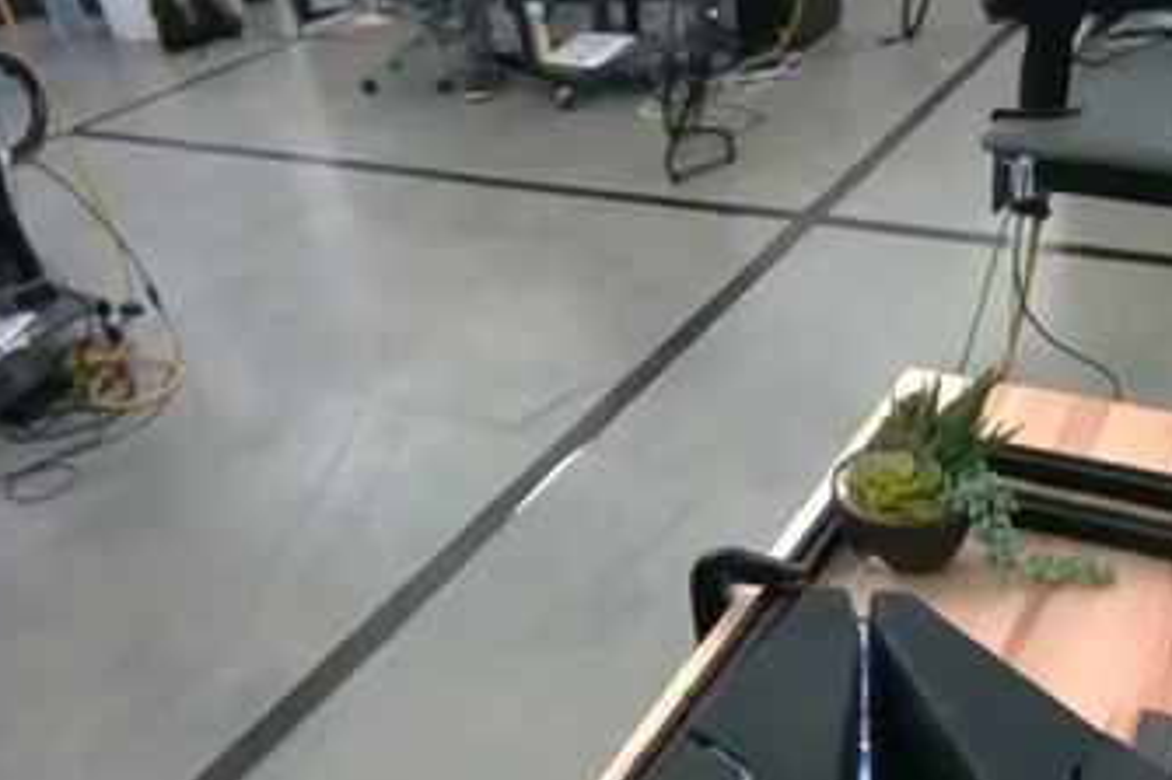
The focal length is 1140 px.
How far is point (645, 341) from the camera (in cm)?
283.0
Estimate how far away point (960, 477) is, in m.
0.77
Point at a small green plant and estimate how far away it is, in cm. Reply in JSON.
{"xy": [897, 484], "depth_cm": 76.5}
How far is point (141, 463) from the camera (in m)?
2.63
